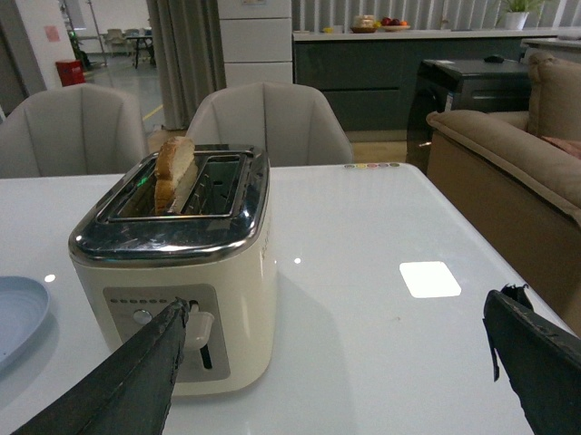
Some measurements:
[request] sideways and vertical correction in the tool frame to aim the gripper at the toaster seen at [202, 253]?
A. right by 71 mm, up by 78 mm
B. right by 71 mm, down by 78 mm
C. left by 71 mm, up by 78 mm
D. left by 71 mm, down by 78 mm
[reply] D
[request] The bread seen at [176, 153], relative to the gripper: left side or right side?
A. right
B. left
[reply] B
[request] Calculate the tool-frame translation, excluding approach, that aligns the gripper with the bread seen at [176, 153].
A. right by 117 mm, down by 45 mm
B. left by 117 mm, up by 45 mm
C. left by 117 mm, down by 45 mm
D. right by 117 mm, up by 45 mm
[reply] C
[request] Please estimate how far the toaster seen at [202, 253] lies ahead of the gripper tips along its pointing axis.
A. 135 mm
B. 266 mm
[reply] A
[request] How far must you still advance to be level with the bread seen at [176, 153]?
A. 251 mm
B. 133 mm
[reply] A
